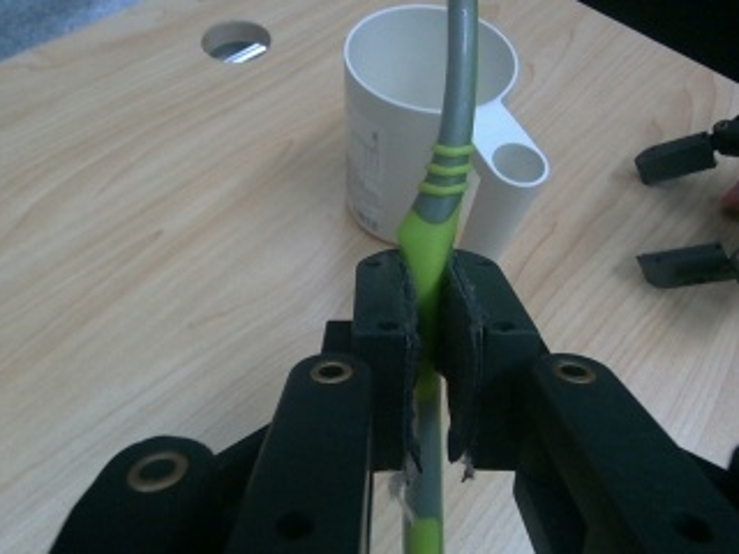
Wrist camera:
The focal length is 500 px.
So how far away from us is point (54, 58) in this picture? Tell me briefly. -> Its depth is about 34.2 centimetres.
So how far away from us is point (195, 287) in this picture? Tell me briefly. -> Its depth is about 25.8 centimetres.
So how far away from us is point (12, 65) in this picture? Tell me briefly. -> Its depth is about 33.6 centimetres.
